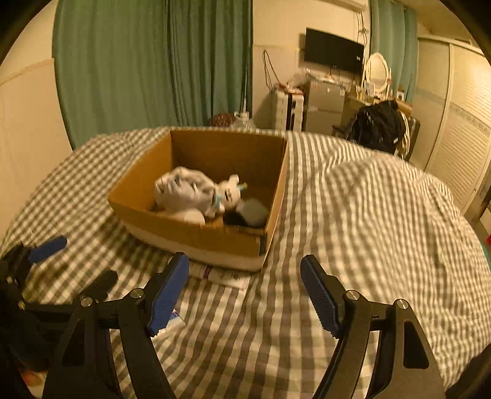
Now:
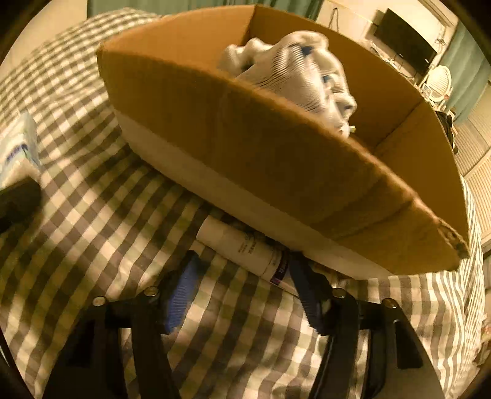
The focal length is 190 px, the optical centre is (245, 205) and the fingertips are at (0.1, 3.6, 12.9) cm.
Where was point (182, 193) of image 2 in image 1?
[161, 252]
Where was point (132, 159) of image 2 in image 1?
[134, 240]
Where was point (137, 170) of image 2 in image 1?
[138, 246]
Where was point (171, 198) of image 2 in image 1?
[156, 255]
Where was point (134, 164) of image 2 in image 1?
[136, 243]
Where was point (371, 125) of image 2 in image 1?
[265, 173]
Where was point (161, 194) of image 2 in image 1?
[151, 255]
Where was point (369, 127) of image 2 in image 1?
[264, 175]
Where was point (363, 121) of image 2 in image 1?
[259, 174]
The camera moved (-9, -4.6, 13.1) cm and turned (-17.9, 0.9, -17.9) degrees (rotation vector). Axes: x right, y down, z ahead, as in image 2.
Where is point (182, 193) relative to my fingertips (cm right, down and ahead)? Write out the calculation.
Same point in image 1: (161, 252)
Lens distortion: too large to triangulate
Estimated depth: about 13.8 cm
Right of the camera: about -4.8 cm
Down from the camera: about -0.9 cm
From the fingertips = (right, down, depth) - fingertips = (-4.8, -0.9, 13.8) - (0.1, 3.6, 12.9) = (-4.9, -4.5, 0.9) cm
Between the fingers? no
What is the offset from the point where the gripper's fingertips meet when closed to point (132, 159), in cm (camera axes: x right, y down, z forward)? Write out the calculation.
Same point in image 1: (134, 240)
Lens distortion: too large to triangulate
Estimated depth: about 13.4 cm
Right of the camera: about -9.4 cm
Down from the camera: about -3.8 cm
From the fingertips = (right, down, depth) - fingertips = (-9.4, -3.8, 13.4) - (0.1, 3.6, 12.9) = (-9.5, -7.4, 0.5) cm
Between the fingers? no
